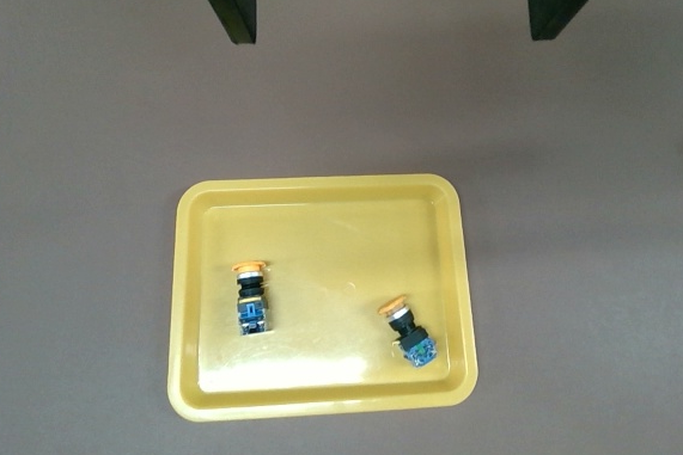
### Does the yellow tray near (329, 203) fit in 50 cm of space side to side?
Yep

